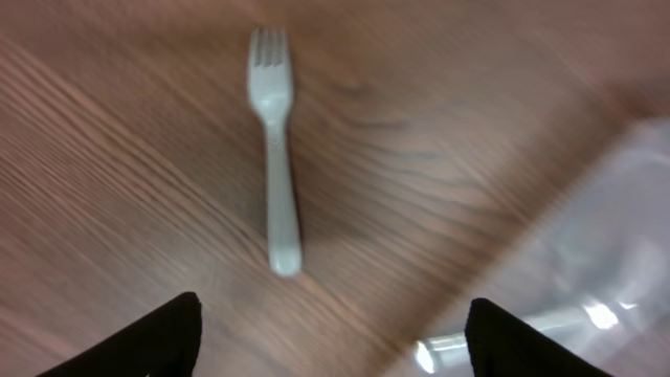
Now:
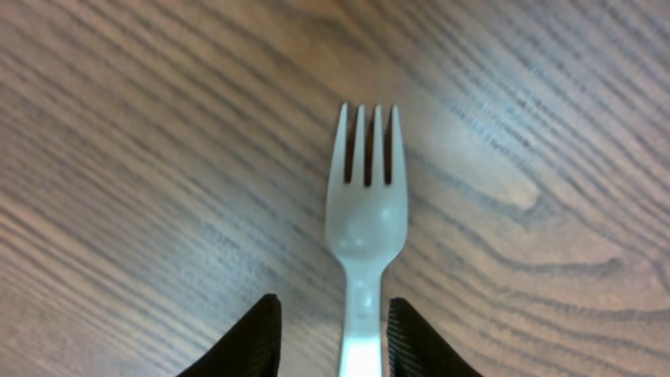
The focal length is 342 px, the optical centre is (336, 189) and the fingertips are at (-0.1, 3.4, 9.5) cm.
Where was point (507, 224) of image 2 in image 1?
[346, 99]
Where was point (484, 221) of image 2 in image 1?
[334, 97]
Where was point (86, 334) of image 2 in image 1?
[94, 175]
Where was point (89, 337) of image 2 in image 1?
[96, 177]
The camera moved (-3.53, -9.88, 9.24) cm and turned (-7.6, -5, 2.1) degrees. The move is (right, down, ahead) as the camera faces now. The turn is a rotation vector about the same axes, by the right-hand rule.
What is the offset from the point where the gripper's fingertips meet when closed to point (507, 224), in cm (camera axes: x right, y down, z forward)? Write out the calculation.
Same point in image 1: (346, 99)
Lens distortion: small
Corrected for the turn = (346, 99) rotated by (7.6, 5, -2.1) degrees = (373, 47)
Disparity in y = 47 - 224 = -177 px
Pixels from centre = 47 - 189 = -142 px
Depth = (focal length * move down - pixels from centre * move ahead) / disparity = (342 * (-9.88) - (-142) * 9.24) / (-177) = (-3378.96 - (-1312.08)) / (-177) = -2066.88 / (-177) = 11.7 cm
Right of the camera = (x - centre x) * depth / focal length = (507 - 336) * 11.7 / 342 = 5.8 cm
Down from the camera = (y - centre y) * depth / focal length = (224 - 189) * 11.7 / 342 = 1.2 cm
Offset = (right, down, depth) - fingertips = (5.8, 1.2, 11.7) - (-0.1, 3.4, 9.5) = (5.9, -2.2, 2.2) cm
Would closing now pinch that exact spot? no
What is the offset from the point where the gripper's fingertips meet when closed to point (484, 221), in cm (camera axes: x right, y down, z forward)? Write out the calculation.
Same point in image 1: (334, 97)
Lens distortion: small
Corrected for the turn = (334, 97) rotated by (7.6, 5, -2.1) degrees = (360, 45)
Disparity in y = 45 - 221 = -176 px
Pixels from centre = 45 - 189 = -144 px
Depth = (focal length * move down - pixels from centre * move ahead) / disparity = (342 * (-9.88) - (-144) * 9.24) / (-176) = (-3378.96 - (-1330.56)) / (-176) = -2048.4 / (-176) = 11.6 cm
Right of the camera = (x - centre x) * depth / focal length = (484 - 336) * 11.6 / 342 = 5.0 cm
Down from the camera = (y - centre y) * depth / focal length = (221 - 189) * 11.6 / 342 = 1.1 cm
Offset = (right, down, depth) - fingertips = (5.0, 1.1, 11.6) - (-0.1, 3.4, 9.5) = (5.1, -2.3, 2.1) cm
Would closing now pinch that exact spot? no
